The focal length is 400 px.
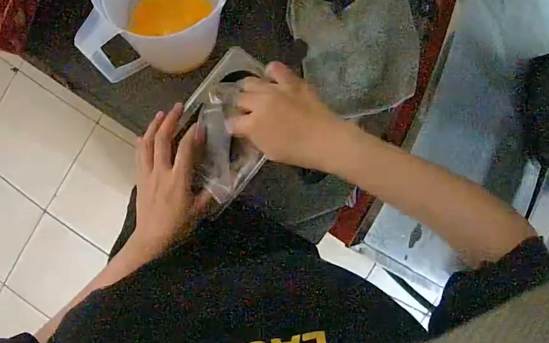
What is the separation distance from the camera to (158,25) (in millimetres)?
506

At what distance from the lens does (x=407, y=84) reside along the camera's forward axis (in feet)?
1.841

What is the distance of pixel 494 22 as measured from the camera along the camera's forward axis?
2.046ft

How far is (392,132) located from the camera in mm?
575

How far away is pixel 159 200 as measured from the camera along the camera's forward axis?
41.7 centimetres

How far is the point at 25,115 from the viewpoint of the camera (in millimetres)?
1290

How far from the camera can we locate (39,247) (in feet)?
4.331

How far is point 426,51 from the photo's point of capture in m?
0.568
